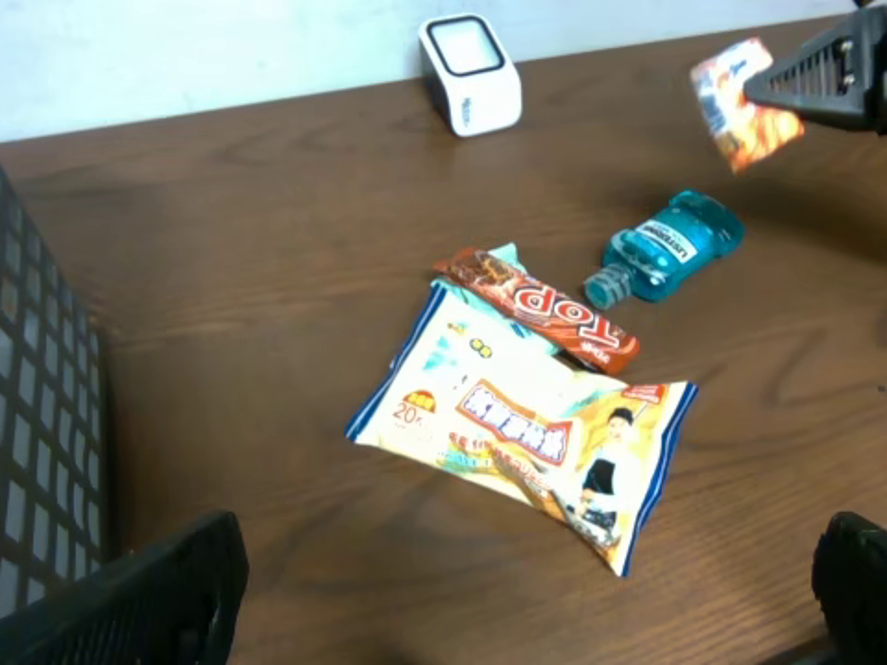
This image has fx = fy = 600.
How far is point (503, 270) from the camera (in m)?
0.499
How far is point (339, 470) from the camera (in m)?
0.428
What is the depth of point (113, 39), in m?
0.613
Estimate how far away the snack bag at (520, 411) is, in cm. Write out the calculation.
Real size ≈ 20.6 cm
Opposite edges: (402, 352), (663, 483)
Size in the image = √((663 − 402)² + (483 − 352)²) = 292 px
Distance from the camera = focal length × real size ÷ size in the image = 600 × 20.6 ÷ 292 = 42.3 cm
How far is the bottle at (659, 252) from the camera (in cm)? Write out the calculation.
Real size ≈ 6.6 cm
Opposite edges: (641, 224), (679, 283)
Size in the image = √((679 − 641)² + (283 − 224)²) = 70 px
Distance from the camera = focal length × real size ÷ size in the image = 600 × 6.6 ÷ 70 = 56.6 cm
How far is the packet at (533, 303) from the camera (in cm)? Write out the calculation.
Real size ≈ 16.7 cm
Opposite edges: (456, 257), (629, 361)
Size in the image = √((629 − 456)² + (361 − 257)²) = 202 px
Distance from the camera = focal length × real size ÷ size in the image = 600 × 16.7 ÷ 202 = 49.6 cm
